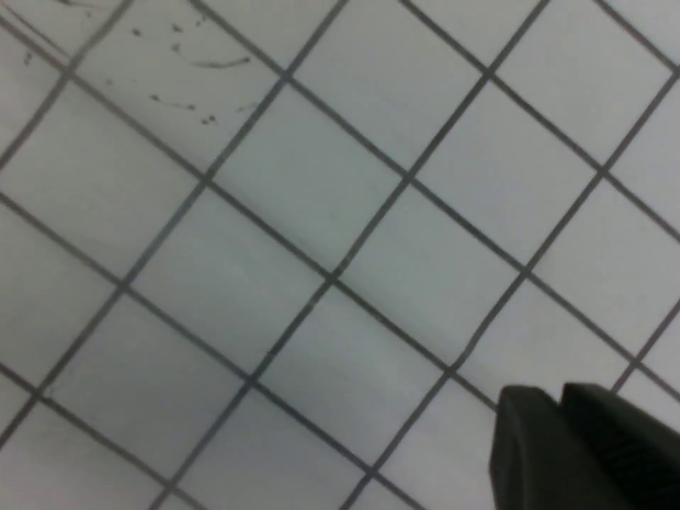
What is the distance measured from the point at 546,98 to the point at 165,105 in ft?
0.38

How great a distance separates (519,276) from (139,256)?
0.387 feet

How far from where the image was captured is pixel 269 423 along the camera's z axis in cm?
19.7

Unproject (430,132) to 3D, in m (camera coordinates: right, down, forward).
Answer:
(0.028, -0.038, 0.200)

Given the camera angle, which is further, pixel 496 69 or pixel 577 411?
pixel 496 69

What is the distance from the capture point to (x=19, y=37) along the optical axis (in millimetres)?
181

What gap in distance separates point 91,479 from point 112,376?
32 millimetres

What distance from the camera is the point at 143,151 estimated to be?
0.19 metres

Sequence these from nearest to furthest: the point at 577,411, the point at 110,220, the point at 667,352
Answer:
the point at 577,411 < the point at 110,220 < the point at 667,352

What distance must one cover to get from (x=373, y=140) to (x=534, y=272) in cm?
6.6

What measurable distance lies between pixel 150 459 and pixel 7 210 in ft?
0.28

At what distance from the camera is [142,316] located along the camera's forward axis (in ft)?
0.62

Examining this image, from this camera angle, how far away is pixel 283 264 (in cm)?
19.5

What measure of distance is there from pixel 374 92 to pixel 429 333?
0.08 metres

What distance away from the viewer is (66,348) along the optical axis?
0.19 metres

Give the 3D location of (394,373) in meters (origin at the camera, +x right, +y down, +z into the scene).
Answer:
(0.017, 0.037, 0.202)

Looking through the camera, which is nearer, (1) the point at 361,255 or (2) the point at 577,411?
(2) the point at 577,411

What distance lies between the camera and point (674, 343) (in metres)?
0.21

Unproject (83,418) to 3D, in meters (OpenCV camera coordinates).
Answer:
(-0.076, 0.049, 0.189)

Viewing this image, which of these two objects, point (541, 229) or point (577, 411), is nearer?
point (577, 411)

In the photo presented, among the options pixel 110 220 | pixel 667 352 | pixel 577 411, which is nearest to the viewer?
pixel 577 411

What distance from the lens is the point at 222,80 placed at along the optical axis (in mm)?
190

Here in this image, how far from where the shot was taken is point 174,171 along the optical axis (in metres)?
0.19
